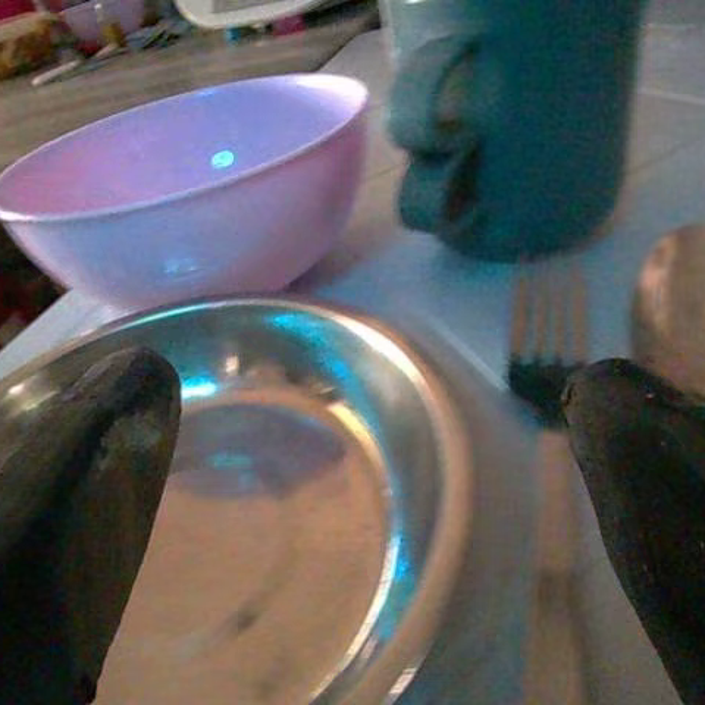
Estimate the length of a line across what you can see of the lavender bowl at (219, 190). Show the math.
Physical size ≈ 11.8 cm
Edge pixels: (1, 221), (361, 171)
Size in the image = √((361 - 1)² + (221 - 171)²) = 363 px
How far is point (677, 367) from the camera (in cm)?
14.7
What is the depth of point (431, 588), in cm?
10.6
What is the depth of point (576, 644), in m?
0.110
